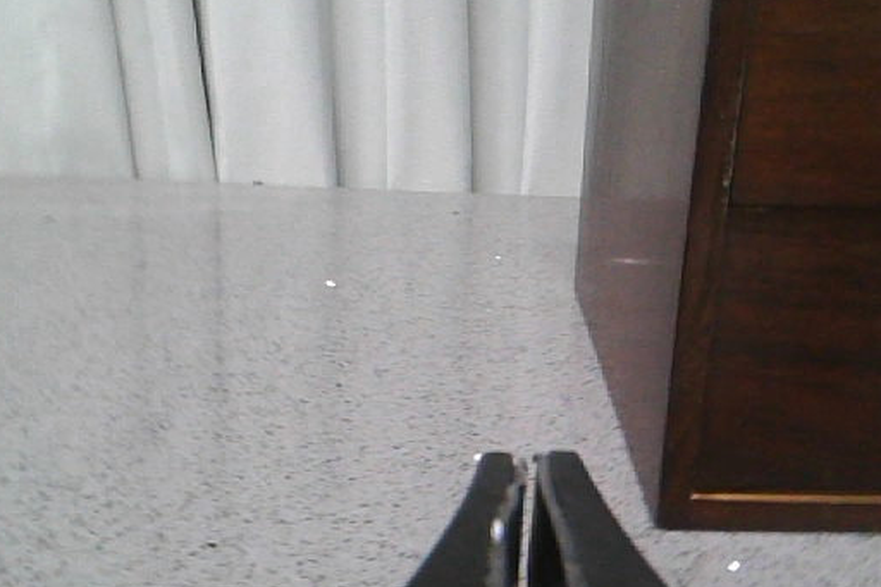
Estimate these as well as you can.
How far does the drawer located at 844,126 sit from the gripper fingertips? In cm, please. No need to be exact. 19 cm
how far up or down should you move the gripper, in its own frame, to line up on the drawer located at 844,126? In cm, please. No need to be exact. up 2 cm
